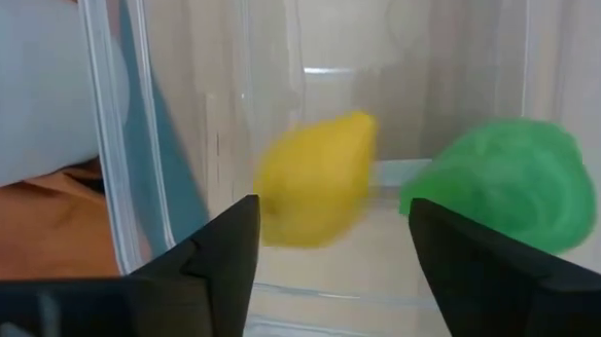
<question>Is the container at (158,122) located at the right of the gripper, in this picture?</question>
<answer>No</answer>
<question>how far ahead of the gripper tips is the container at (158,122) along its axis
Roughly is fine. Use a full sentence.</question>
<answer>Along where the gripper points, the separation between its tips and the container at (158,122) is 8 centimetres.</answer>
